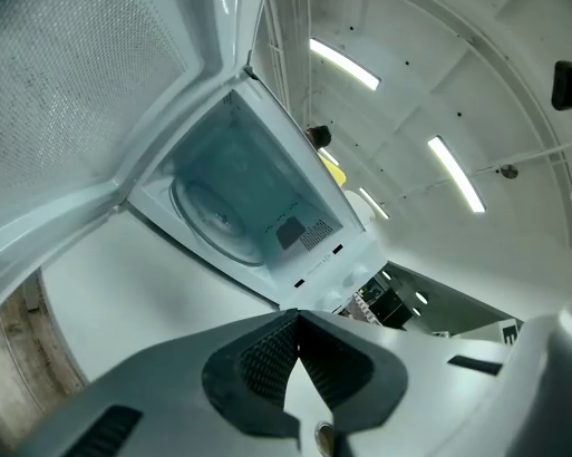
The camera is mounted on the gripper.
Question: Give me the depth of pixel 387,103. Report lengths in millimeters. Just the number.
Answer: 2392

Question: Compare the depth of pixel 287,139 and pixel 332,201; which is closer to the camera?
Answer: pixel 287,139

Question: From the camera's point of view, is pixel 303,142 more than 400 mm away?
Answer: no

Question: What's the camera's distance to pixel 350,337? Report lengths in millimeters. Just the number.
Answer: 67

Question: Quick one: pixel 154,246 nearer the lens than pixel 418,94?
Answer: yes

